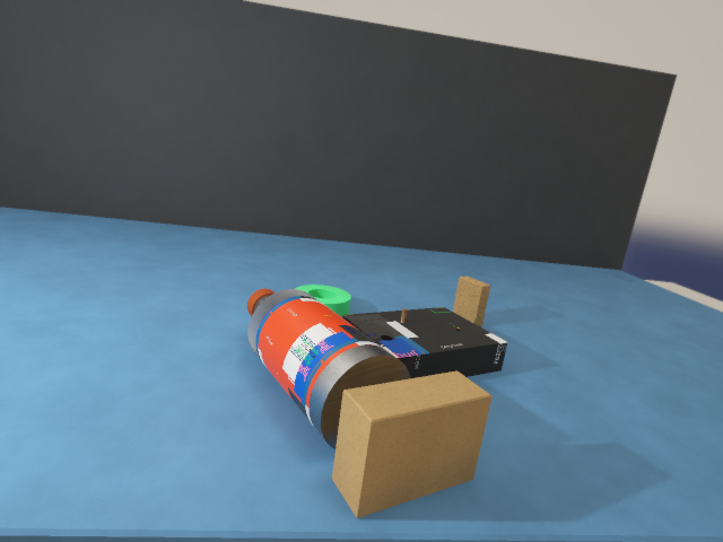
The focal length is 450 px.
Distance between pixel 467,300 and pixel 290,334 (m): 0.28 m
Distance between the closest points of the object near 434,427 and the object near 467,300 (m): 0.24 m
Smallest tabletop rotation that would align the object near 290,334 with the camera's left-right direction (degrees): 57°
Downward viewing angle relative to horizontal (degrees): 15°
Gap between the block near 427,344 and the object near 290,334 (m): 0.03 m
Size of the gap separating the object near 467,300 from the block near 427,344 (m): 0.05 m
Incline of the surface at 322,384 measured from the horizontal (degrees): 63°
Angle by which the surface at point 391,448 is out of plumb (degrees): 0°
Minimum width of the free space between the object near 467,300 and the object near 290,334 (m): 0.21 m
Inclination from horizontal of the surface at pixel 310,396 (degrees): 84°
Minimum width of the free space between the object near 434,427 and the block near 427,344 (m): 0.07 m
